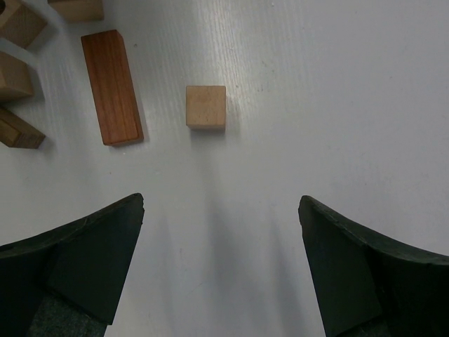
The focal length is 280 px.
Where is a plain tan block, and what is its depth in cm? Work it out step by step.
Position in the image: (205, 101)
Edge pixels: (206, 86), (206, 128)
Size in pixels = 128 − 86 = 42 px
Actual size ≈ 3.1 cm
Distance from the camera = focal length × actual size ÷ size in pixels = 280 × 3.1 ÷ 42 = 20.7 cm
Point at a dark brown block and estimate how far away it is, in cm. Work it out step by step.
Position in the image: (105, 52)
Edge pixels: (101, 33), (124, 143)
Size in pixels = √((124 − 101)² + (143 − 33)²) = 112 px
Actual size ≈ 9.0 cm
Distance from the camera = focal length × actual size ÷ size in pixels = 280 × 9.0 ÷ 112 = 22.5 cm
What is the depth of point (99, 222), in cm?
10.2
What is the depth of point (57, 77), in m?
0.232
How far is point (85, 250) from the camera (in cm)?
9.1
